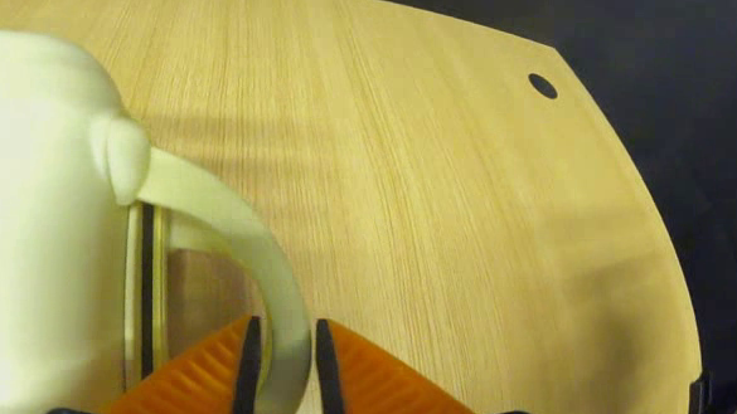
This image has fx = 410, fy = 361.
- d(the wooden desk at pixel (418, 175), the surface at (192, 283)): 9.5in
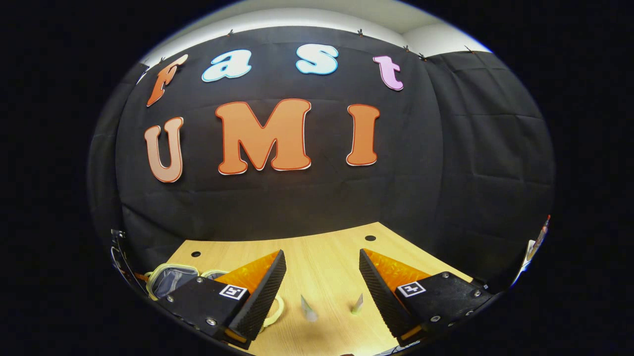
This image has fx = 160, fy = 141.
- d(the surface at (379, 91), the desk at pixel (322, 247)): 32.9in
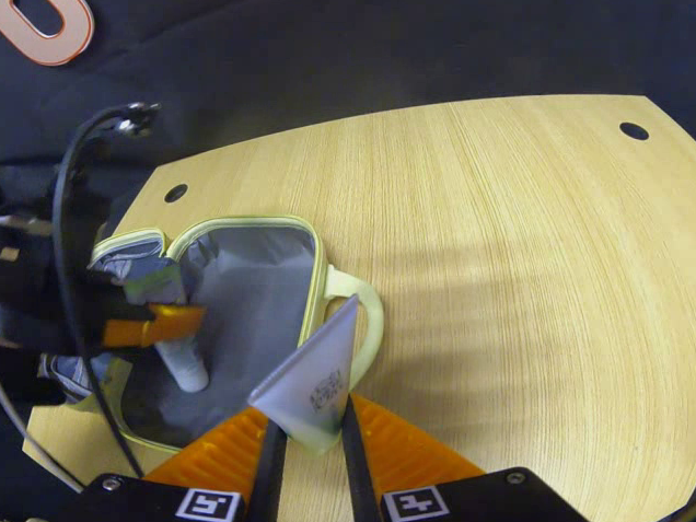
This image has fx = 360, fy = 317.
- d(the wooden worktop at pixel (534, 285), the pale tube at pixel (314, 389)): 12.1in
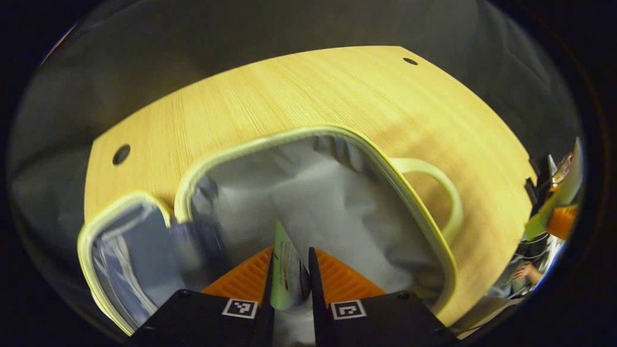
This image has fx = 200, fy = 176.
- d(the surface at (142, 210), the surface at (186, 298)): 9.9in
